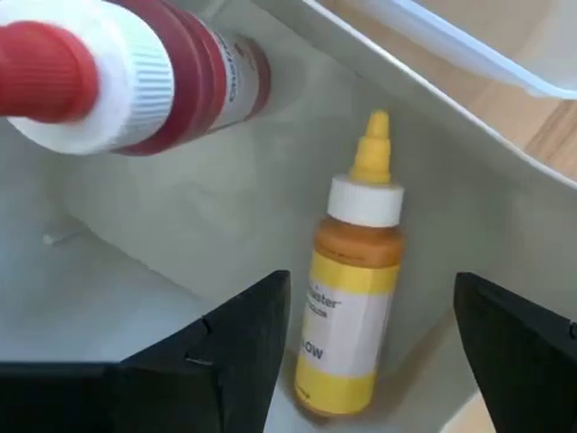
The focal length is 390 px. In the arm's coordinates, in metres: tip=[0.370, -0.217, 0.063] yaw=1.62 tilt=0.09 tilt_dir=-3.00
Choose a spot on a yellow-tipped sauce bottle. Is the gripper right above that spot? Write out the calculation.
Yellow-tipped sauce bottle: at (357, 242)
Where the gripper would land: (364, 251)
Offset right in the picture ~ -0.003 m
Offset up in the picture ~ 0.003 m
Picture right, in the arm's axes = (cos(yaw), sin(yaw)) = (cos(1.62), sin(1.62)) = (-0.049, 0.999)
Picture up, in the arm's axes = (-sin(yaw), cos(yaw)) = (-0.999, -0.049)
Move = offset right * picture right + offset up * picture up = -0.003 * (-0.049, 0.999) + 0.003 * (-0.999, -0.049) = (-0.003, -0.003) m
Target = tip + move = (0.370, -0.217) + (-0.003, -0.003) = (0.367, -0.220) m
Distance to move = sqrt((-0.003)**2 + (-0.003)**2) = 0.004 m
Lined up (within 0.02 m)? 0.004 < 0.02, so yes
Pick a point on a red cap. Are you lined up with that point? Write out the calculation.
Red cap: at (23, 73)
Where the gripper would land: (364, 251)
Offset right in the picture ~ -0.055 m
Offset up in the picture ~ 0.053 m
Picture right, in the arm's axes = (cos(yaw), sin(yaw)) = (cos(1.62), sin(1.62)) = (-0.049, 0.999)
Picture up, in the arm's axes = (-sin(yaw), cos(yaw)) = (-0.999, -0.049)
Move = offset right * picture right + offset up * picture up = -0.055 * (-0.049, 0.999) + 0.053 * (-0.999, -0.049) = (-0.050, -0.058) m
Target = tip + move = (0.370, -0.217) + (-0.050, -0.058) = (0.320, -0.275) m
Distance to move = sqrt((-0.050)**2 + (-0.058)**2) = 0.077 m
Lined up (within 0.02 m)? 0.077 >= 0.02, so no
